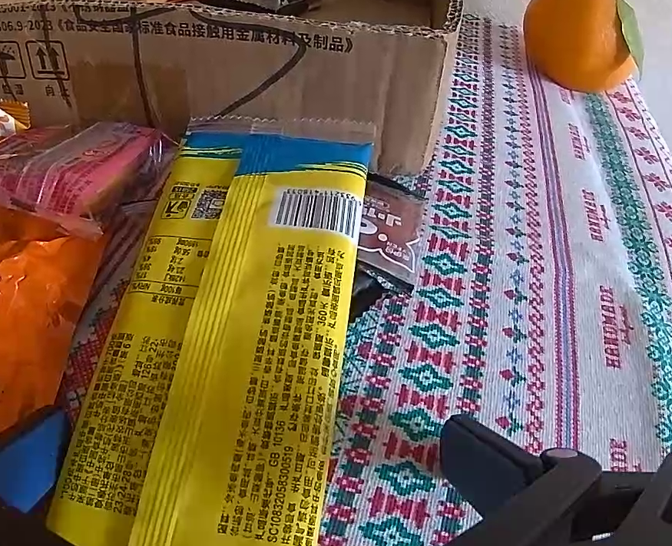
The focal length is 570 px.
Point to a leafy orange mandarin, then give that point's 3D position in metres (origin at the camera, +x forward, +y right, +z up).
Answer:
(581, 38), at (0.330, 0.166, 0.153)

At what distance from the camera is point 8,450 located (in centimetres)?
9.1

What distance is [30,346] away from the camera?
148 millimetres

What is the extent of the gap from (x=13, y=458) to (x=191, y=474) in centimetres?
4.3

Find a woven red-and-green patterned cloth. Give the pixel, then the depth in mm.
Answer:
(585, 249), 233 mm

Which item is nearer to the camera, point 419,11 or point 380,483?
point 380,483

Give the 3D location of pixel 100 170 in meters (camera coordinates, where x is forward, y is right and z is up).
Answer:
(0.183, -0.080, 0.036)

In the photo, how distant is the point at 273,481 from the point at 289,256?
6.5cm

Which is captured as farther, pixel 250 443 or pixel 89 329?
pixel 89 329

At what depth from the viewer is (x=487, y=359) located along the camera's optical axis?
0.185 metres

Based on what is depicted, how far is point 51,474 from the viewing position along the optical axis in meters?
0.116

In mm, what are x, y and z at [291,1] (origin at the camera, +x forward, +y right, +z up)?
(323, -23, 167)

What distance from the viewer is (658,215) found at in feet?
0.858

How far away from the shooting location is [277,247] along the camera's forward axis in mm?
163

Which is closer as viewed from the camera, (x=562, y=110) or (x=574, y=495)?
(x=574, y=495)

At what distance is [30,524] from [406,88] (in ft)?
0.606

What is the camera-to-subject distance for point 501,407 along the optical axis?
0.171 metres

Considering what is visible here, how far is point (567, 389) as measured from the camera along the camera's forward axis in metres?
0.179

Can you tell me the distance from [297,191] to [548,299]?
0.105m
